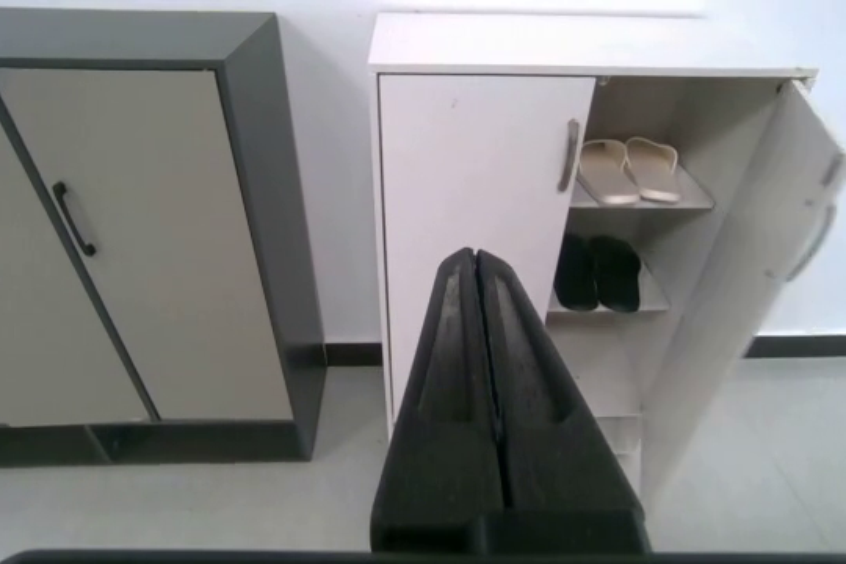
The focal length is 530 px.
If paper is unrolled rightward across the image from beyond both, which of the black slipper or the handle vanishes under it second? the black slipper
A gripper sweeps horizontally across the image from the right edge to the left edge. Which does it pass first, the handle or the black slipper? the black slipper
